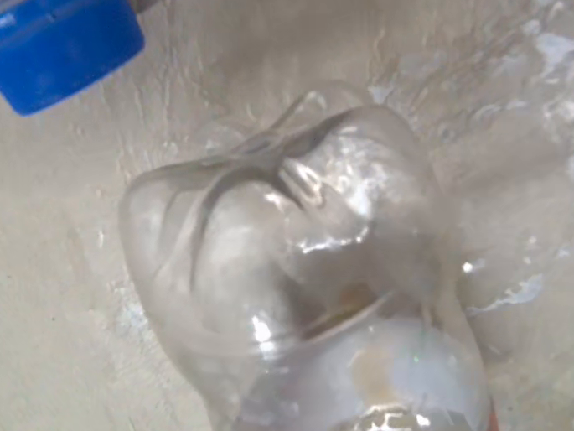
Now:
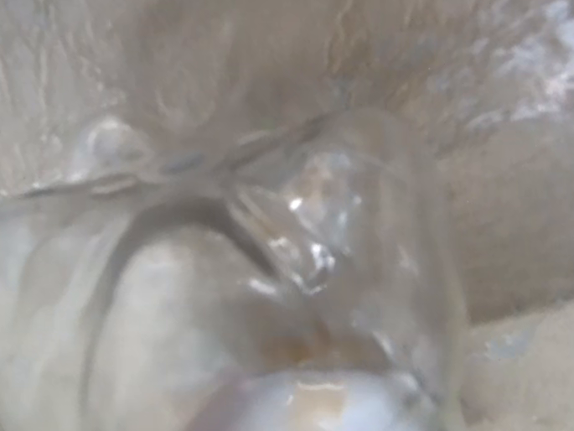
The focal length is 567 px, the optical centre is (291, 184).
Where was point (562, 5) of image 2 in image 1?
[535, 24]
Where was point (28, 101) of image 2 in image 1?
[154, 117]
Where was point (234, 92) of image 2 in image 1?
[302, 102]
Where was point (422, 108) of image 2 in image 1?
[440, 105]
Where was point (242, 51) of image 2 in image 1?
[307, 72]
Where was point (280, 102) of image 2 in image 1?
[335, 107]
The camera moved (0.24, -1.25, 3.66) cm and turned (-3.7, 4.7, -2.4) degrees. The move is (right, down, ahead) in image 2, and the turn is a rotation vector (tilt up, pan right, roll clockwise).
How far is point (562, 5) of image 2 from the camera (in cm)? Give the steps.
Same point in image 1: (535, 24)
Lens distortion: small, but non-square pixels can throw off triangulation
Depth by eye: about 8.7 cm
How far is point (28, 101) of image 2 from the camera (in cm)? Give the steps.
Same point in image 1: (154, 117)
Lens distortion: small
Corrected for the turn = (154, 117) rotated by (3.7, -4.7, 2.4) degrees = (106, 71)
Parallax in x = 106 - 28 = 78 px
Pixels from centre = 106 - 291 = -185 px
Depth = (focal length * move right - pixels from centre * move ahead) / parallax = (567 * 0.24 - (-185) * 3.66) / 78 = (136.08 - (-677.1)) / 78 = 813.18 / 78 = 10.4 cm
